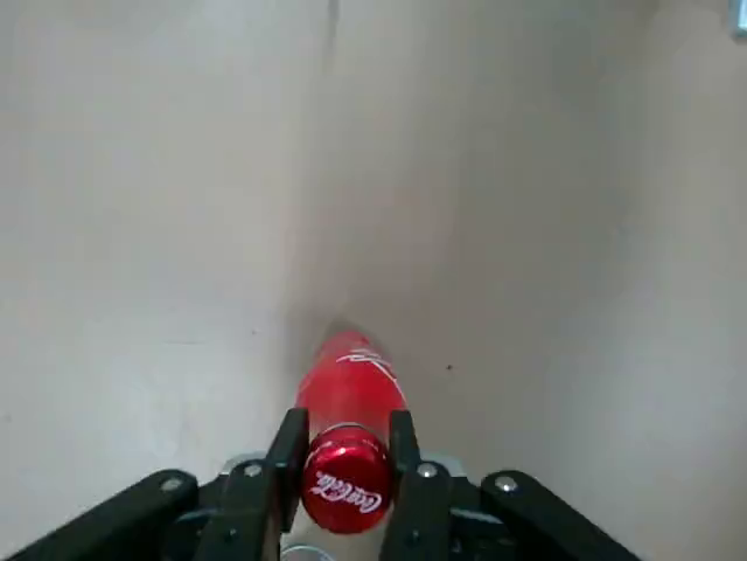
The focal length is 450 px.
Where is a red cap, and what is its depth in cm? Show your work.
Location: (346, 491)
Edge pixels: (347, 426), (347, 533)
Size in pixels = 533 − 426 = 107 px
Physical size ≈ 3.1 cm
Depth = focal length × physical size ÷ size in pixels = 450 × 3.1 ÷ 107 = 13.0 cm
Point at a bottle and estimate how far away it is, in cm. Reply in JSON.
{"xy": [351, 392], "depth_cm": 17.5}
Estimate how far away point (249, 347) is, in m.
0.312
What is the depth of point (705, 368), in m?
0.341
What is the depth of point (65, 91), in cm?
29.7
